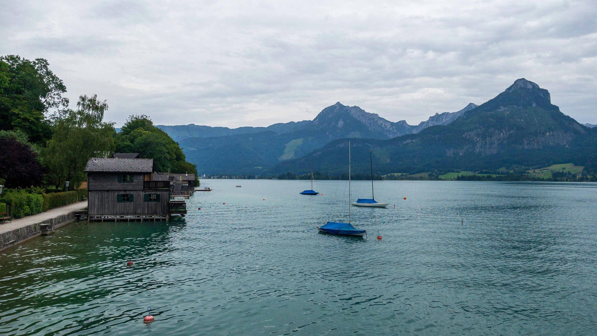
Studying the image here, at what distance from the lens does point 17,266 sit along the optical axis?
98.2 feet

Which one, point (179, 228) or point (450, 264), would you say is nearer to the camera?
point (450, 264)

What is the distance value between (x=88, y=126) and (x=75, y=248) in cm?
4665

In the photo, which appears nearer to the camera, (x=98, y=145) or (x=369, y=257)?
(x=369, y=257)

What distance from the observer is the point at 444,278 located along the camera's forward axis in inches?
1190

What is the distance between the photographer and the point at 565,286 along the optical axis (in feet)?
94.0

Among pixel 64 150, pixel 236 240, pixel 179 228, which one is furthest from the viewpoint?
pixel 64 150

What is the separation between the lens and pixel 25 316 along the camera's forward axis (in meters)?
20.1

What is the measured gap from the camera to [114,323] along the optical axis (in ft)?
63.9

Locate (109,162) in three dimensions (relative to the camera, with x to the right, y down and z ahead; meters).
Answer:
(-31.33, -0.99, 59.03)

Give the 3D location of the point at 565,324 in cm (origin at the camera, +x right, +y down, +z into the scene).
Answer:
(1609, 943, 2144)

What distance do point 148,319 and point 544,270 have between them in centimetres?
3444

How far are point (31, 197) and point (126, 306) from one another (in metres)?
38.4

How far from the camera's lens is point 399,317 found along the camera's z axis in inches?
861

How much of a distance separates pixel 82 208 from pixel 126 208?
1142 cm

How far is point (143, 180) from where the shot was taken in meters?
58.3

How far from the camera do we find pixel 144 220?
60.4 m

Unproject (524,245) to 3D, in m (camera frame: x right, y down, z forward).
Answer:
(29.17, 9.99, 46.00)

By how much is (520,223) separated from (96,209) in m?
75.9

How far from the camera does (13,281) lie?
2614cm

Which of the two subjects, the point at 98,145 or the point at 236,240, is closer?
the point at 236,240

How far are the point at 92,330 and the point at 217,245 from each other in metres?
23.6

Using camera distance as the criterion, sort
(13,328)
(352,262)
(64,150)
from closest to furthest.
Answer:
(13,328) < (352,262) < (64,150)
